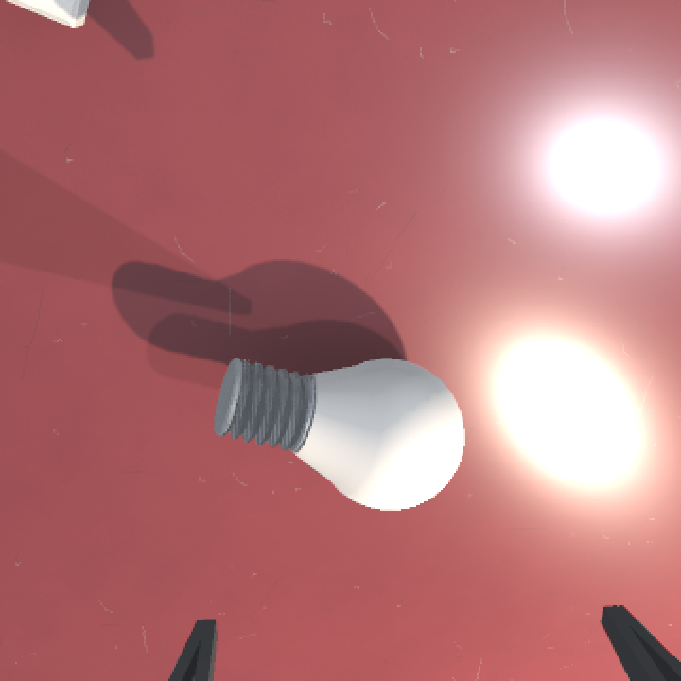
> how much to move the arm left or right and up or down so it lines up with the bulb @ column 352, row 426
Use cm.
left: 0.6 centimeters; up: 0.9 centimeters
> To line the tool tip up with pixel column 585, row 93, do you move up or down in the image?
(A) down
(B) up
B
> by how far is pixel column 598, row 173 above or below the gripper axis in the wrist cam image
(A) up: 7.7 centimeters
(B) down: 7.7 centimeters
A
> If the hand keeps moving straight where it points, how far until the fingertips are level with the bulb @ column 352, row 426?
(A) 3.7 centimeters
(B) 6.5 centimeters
B
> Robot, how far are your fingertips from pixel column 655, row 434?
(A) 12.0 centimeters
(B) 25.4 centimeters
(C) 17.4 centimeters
C
